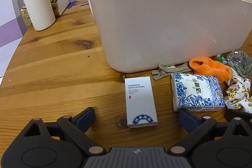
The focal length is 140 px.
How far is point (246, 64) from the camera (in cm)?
17.8
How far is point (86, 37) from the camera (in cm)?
25.1
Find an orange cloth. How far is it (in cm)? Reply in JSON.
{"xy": [211, 66], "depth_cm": 17.8}
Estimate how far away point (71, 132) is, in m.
0.07
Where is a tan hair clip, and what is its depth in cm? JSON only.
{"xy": [167, 70], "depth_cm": 18.6}
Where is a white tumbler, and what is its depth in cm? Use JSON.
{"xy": [38, 4], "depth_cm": 23.0}
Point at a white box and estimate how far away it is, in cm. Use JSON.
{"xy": [140, 101], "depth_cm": 15.1}
